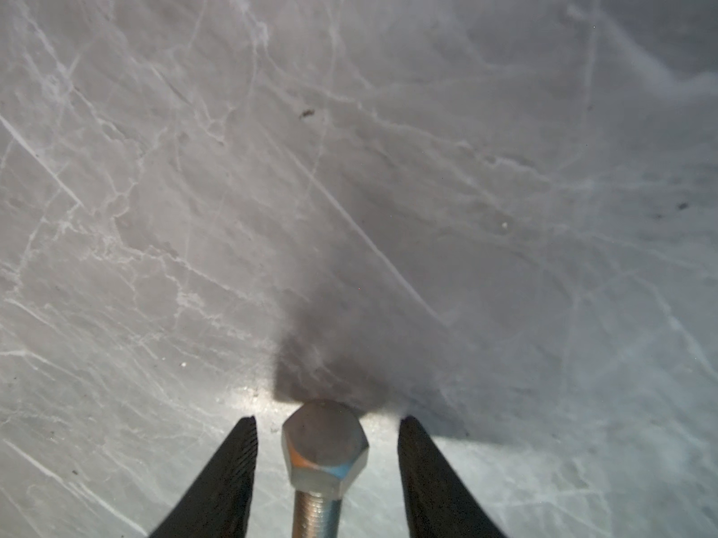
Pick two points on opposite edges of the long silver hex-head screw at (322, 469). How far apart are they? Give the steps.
Physical size ≈ 2.2 cm
Edges: (288, 473), (365, 464)
Size in pixels = √((365 − 288)² + (473 − 464)²) = 78 px
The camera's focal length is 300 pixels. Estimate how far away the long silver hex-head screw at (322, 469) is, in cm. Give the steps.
Depth = focal length × physical size ÷ size in pixels = 300 × 2.2 ÷ 78 = 8.5 cm
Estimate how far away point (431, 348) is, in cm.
9.4
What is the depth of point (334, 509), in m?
0.096
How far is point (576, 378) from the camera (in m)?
0.089
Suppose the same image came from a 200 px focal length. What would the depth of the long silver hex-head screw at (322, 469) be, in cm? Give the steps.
Depth = focal length × physical size ÷ size in pixels = 200 × 2.2 ÷ 78 = 5.6 cm
